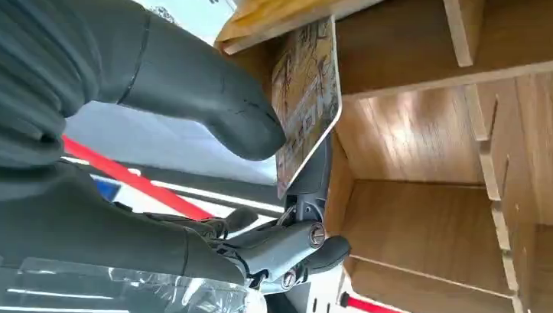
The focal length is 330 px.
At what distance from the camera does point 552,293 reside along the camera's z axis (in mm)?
166

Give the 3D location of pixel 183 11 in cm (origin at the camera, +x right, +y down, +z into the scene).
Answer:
(-5.4, -8.5, 19.7)

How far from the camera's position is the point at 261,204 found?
11.806 feet

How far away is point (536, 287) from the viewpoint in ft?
0.563

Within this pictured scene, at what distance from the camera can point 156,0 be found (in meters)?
0.199

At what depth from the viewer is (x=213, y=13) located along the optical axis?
18.8cm

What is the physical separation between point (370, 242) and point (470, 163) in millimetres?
81

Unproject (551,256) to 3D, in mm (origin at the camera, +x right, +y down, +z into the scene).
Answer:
(154, 56, 175)

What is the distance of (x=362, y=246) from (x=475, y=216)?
0.239 ft

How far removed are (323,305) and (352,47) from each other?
4.068 ft

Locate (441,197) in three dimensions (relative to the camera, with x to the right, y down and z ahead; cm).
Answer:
(10.7, 2.6, 20.8)

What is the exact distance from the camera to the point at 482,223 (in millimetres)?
186

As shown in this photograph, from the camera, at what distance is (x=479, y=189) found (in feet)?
0.646

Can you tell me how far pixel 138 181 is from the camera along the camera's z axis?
2.696 ft

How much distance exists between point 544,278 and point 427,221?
0.217 feet

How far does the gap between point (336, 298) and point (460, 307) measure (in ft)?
4.082

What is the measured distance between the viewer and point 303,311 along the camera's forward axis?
3.665 ft
